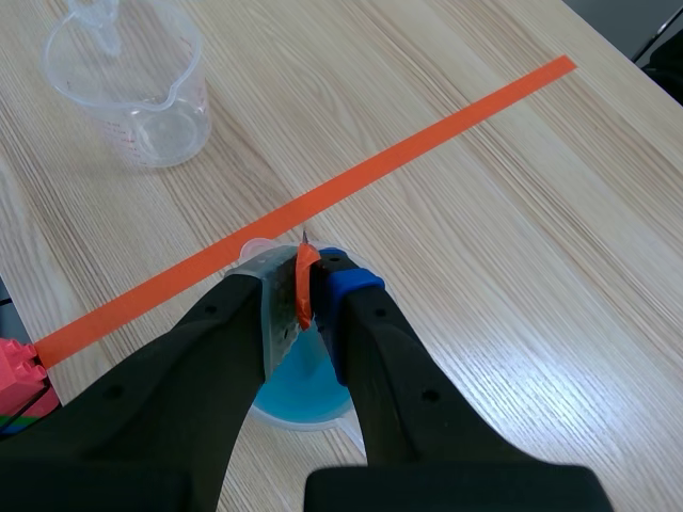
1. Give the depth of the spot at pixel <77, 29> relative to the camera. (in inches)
about 10.5 in
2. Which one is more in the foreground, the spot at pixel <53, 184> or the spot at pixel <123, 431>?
the spot at pixel <123, 431>
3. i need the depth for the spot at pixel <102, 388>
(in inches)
about 2.5 in
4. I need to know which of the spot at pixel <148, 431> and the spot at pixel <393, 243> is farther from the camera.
the spot at pixel <393, 243>
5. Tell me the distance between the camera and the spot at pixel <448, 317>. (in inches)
about 12.2 in
